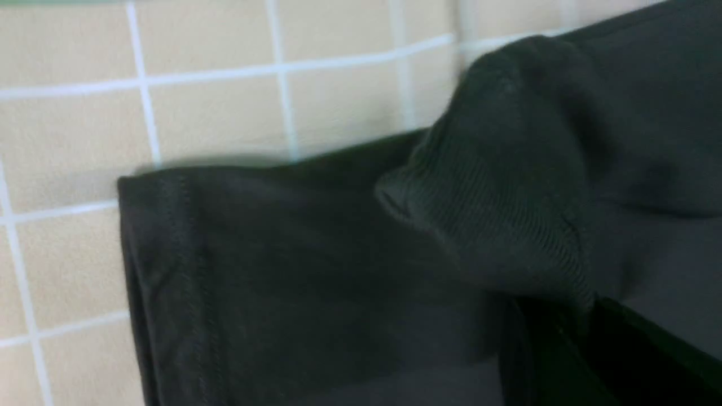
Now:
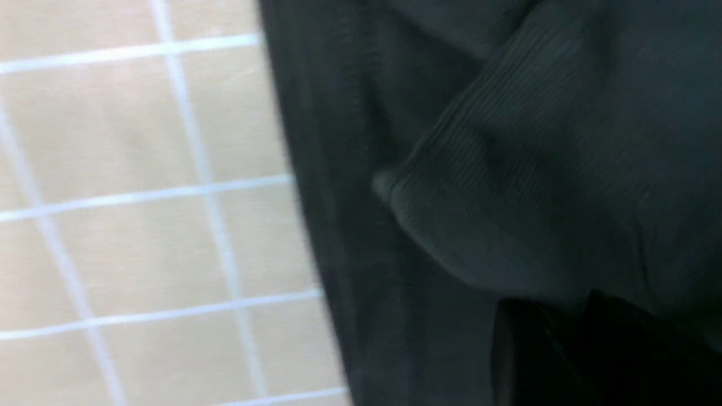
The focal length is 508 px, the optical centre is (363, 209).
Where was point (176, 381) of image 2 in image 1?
out of view
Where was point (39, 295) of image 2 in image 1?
out of view
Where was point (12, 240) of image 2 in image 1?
out of view
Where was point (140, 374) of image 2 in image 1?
out of view
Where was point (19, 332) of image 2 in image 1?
out of view
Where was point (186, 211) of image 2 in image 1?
out of view
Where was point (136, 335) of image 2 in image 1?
out of view
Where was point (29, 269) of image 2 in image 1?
out of view
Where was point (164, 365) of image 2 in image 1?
out of view
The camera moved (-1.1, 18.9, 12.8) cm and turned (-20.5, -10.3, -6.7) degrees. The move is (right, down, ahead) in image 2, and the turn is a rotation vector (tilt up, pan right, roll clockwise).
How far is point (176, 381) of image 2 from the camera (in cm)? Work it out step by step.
Same point in image 1: out of view, so can't triangulate
Depth ≈ 17.0 cm
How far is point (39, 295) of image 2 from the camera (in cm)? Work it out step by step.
Same point in image 1: out of view, so can't triangulate
Depth ≈ 15.5 cm
